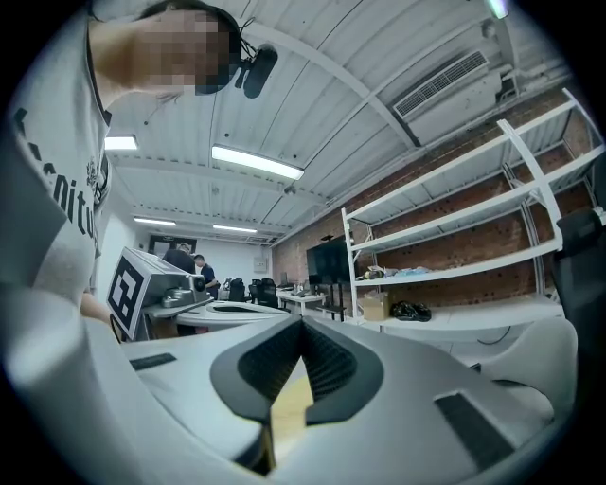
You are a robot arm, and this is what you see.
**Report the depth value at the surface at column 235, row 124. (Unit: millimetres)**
I'd say 1221 millimetres.

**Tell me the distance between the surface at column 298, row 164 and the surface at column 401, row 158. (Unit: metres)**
It comes to 1.414 metres.

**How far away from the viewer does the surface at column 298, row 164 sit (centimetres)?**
It's about 193.8 centimetres away.

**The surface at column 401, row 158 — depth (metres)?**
I'd say 1.434 metres.

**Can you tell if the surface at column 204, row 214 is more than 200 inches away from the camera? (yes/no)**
no

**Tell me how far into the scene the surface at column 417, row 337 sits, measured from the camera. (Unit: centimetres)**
The depth is 112.2 centimetres.

